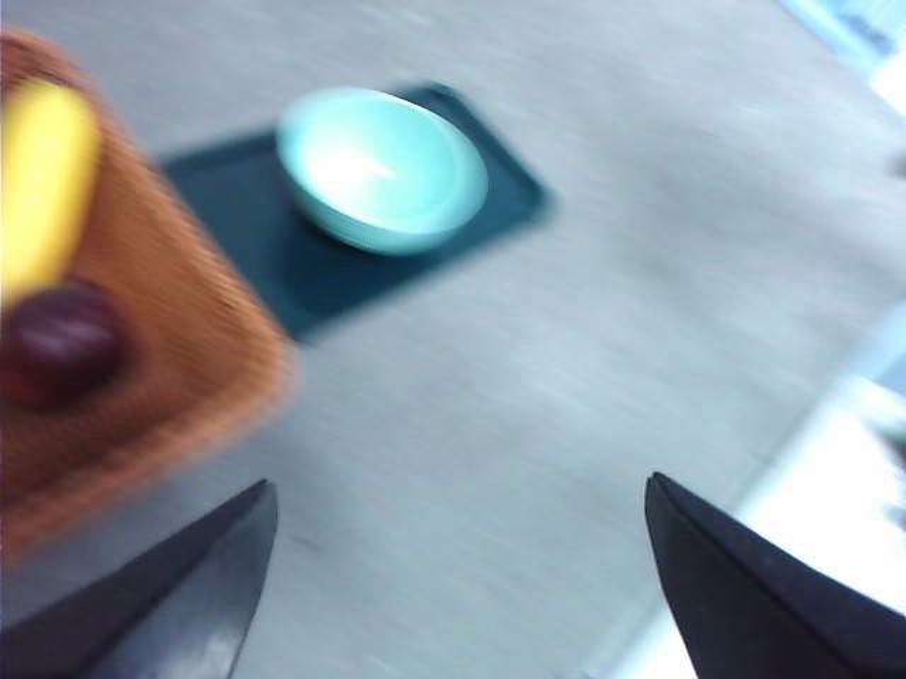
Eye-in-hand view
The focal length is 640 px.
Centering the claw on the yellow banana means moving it 21.7 centimetres left and 5.4 centimetres up.
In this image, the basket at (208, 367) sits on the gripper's left.
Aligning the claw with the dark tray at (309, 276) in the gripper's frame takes 10.2 centimetres left and 3.7 centimetres down.
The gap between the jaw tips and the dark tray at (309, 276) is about 32.2 centimetres.
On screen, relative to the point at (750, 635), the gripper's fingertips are higher.
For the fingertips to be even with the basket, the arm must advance 21.0 centimetres.
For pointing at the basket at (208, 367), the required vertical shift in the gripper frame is down.
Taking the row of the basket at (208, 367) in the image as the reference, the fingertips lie below it.
